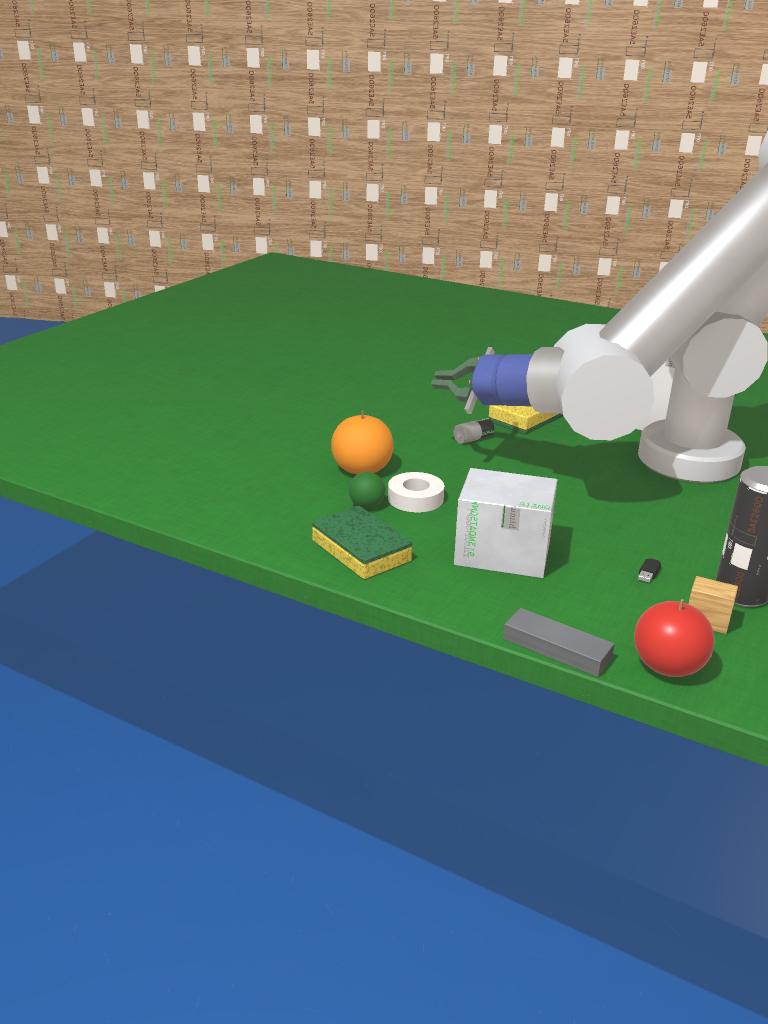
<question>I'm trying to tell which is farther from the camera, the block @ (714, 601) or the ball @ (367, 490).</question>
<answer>The ball.</answer>
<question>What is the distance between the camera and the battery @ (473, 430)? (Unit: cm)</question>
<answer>About 122.2 cm.</answer>
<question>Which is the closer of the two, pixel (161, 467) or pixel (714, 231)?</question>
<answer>Pixel (714, 231).</answer>
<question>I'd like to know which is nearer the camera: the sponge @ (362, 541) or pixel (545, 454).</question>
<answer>The sponge @ (362, 541).</answer>
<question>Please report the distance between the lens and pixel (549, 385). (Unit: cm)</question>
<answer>About 101.9 cm.</answer>
